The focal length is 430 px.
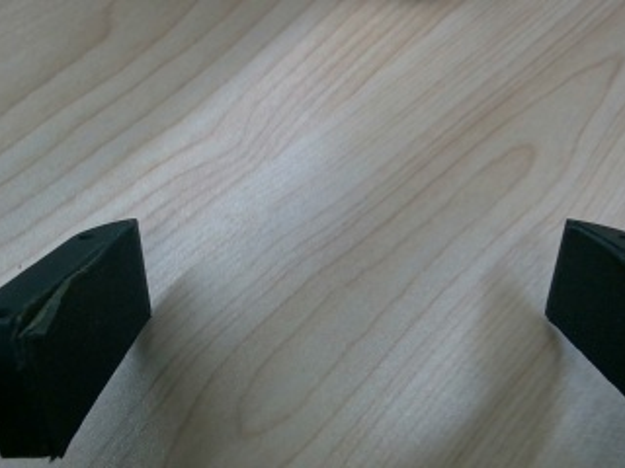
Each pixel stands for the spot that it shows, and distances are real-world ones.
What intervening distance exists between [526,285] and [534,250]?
11mm

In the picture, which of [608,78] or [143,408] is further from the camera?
[608,78]

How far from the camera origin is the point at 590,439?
10.0 cm

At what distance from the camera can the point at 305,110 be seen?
0.139 m

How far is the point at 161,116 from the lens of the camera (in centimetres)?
13.9

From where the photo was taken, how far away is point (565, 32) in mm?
153

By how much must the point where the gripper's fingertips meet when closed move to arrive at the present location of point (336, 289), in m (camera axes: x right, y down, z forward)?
(-0.003, 0.008, 0.003)

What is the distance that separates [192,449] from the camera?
9.8cm

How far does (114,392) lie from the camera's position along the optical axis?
0.331 ft

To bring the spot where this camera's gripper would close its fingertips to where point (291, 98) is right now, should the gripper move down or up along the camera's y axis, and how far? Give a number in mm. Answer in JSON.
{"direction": "up", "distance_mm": 53}

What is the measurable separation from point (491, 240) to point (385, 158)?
39 millimetres

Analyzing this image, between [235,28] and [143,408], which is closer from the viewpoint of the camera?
[143,408]

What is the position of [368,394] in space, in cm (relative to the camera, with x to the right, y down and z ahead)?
(1.4, 4.0, 10.5)

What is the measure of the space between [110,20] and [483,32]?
0.137 meters

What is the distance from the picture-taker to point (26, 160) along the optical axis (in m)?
0.132

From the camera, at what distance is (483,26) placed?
0.153 m

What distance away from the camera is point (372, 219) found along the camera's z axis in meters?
0.124

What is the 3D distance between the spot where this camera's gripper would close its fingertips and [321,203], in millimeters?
21

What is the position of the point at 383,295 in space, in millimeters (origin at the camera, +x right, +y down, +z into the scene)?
(19, 17, 116)

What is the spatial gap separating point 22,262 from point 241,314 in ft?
0.207

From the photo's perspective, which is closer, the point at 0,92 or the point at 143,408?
the point at 143,408

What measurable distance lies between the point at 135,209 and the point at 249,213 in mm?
33

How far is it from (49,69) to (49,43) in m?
0.012

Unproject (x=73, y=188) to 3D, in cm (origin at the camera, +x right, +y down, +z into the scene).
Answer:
(-7.3, -1.4, 12.8)

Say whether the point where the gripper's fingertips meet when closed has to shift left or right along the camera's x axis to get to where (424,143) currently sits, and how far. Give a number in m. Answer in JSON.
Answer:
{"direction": "right", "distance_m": 0.026}
